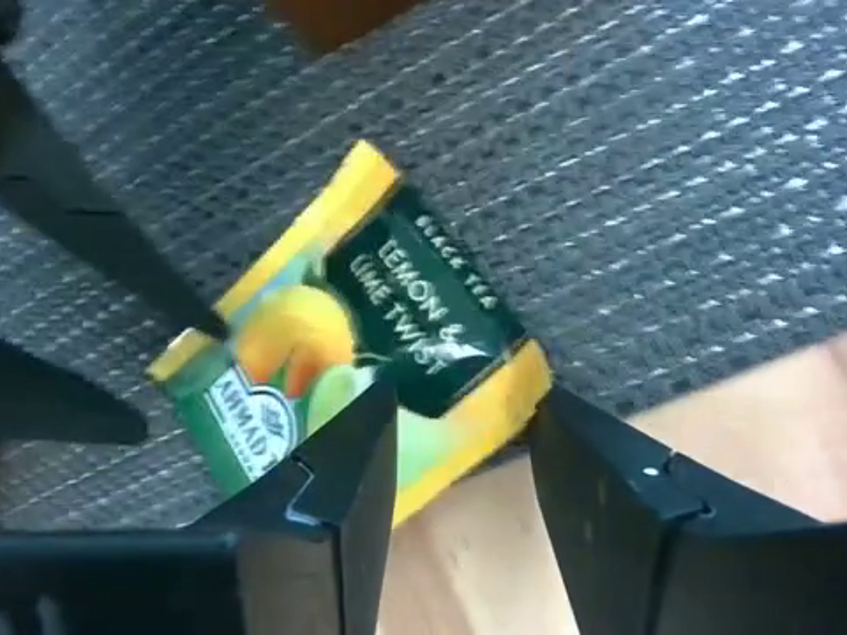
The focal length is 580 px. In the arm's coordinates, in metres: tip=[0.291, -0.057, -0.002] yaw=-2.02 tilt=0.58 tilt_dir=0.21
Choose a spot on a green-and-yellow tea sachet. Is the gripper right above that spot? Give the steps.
Green-and-yellow tea sachet: at (343, 369)
Going straight down, the gripper lands at: (477, 411)
Offset right in the picture ≈ -0.028 m
Offset up in the picture ≈ 0.008 m
Picture right, in the arm's axes = (cos(yaw), sin(yaw)) = (cos(-2.02), sin(-2.02)) = (-0.434, -0.901)
Picture up, in the arm's axes = (-sin(yaw), cos(yaw)) = (0.901, -0.434)
Move = offset right × picture right + offset up × picture up = -0.028 × (-0.434, -0.901) + 0.008 × (0.901, -0.434) = (0.019, 0.022) m
Target = tip + move = (0.291, -0.057) + (0.019, 0.022) = (0.310, -0.035) m
Length of the move = √(0.019² + 0.022²) = 0.029 m
Lined up (within 0.02 m)? 0.029 ≥ 0.02, so no
